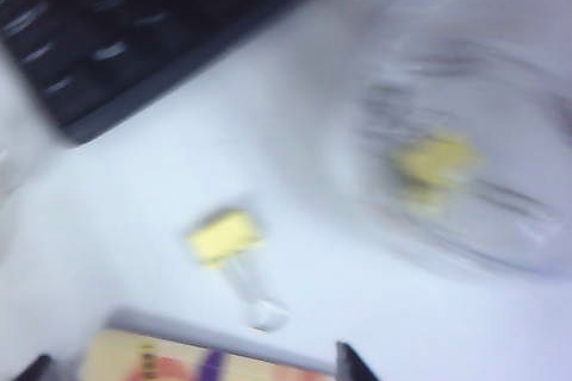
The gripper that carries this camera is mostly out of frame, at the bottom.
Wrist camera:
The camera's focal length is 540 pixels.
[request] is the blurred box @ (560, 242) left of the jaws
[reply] No.
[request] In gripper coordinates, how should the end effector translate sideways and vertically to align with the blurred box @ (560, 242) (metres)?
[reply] Move 0.130m right and 0.055m down.
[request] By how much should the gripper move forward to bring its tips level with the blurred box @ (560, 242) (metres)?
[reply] 0.104m more.
